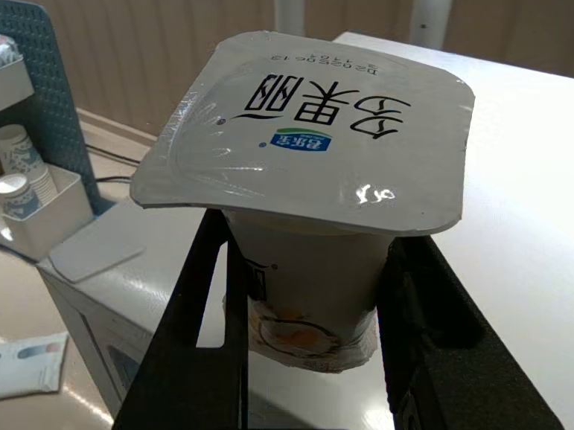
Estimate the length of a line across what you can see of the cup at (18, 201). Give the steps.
True span ≈ 7.9 cm
Edges: (6, 175), (26, 216)
Span in pixels = sqrt((26 - 6)^2 + (216 - 175)^2) = 46 px
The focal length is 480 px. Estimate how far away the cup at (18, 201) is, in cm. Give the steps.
Depth = focal length * true span / span in pixels = 480 * 7.9 / 46 = 82.4 cm
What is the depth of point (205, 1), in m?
0.845
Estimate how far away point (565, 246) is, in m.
0.209
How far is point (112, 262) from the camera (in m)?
0.214
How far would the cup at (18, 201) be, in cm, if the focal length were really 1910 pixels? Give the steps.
Depth = focal length * true span / span in pixels = 1910 * 7.9 / 46 = 328.0 cm
